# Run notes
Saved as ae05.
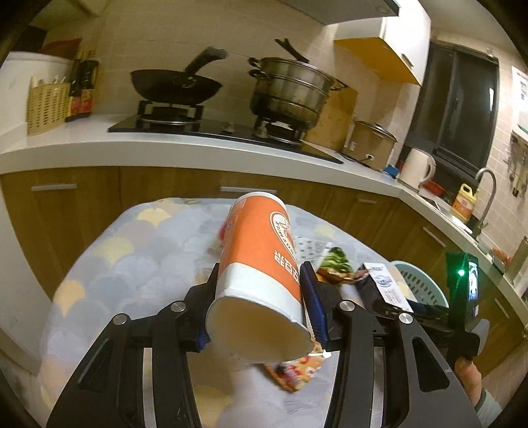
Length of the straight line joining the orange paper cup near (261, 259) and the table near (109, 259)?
approximately 22.0 centimeters
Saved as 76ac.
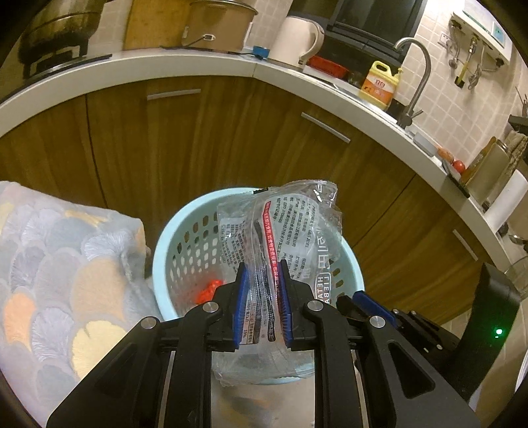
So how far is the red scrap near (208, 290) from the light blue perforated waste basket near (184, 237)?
approximately 11.9 centimeters
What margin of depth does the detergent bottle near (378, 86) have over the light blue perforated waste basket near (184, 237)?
approximately 37.3 centimeters
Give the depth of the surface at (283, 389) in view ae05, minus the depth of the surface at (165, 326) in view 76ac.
7.6 centimeters
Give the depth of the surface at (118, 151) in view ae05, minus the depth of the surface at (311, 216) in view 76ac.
15.4 centimeters
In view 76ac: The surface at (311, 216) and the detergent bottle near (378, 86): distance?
approximately 88.4 centimeters
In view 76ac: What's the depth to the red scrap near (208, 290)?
approximately 32.4 centimeters
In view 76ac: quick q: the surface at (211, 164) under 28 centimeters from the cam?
no
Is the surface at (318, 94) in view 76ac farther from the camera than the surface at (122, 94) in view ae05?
no
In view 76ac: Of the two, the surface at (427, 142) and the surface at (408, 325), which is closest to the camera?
the surface at (408, 325)
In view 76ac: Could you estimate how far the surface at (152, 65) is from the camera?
approximately 25.6 centimeters
